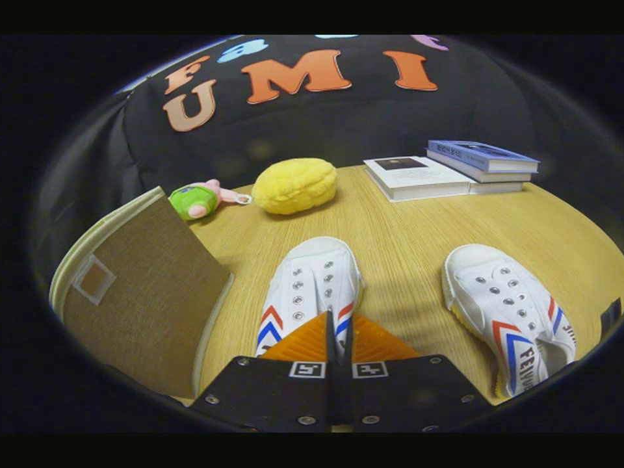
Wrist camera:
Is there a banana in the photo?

No, there is no banana in view.

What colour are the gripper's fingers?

Orange

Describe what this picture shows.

A gripper with orange fingers is above a wooden surface with two white shoes, a yellow plush object, a green and pink toy, some books and a brown box-like object, in front of a dark cloth with colourful letters.

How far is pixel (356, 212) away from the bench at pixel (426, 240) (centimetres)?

11.2 cm

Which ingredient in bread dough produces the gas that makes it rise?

Yeast

